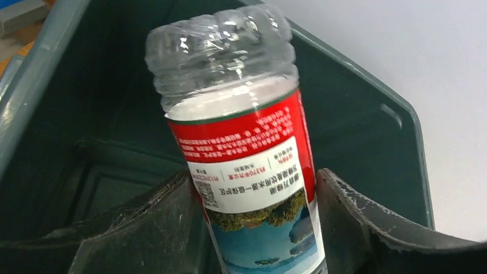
Q1. What lateral correction lines the TCP up with the large dark green plastic bin at x=95, y=157?
[a] 23.5 cm to the right
[b] 23.5 cm to the left
A1. b

Q2. if the hand moves 7 cm straight ahead, does it still fall short of the large dark green plastic bin at x=95, y=157
[a] Yes
[b] No
A2. a

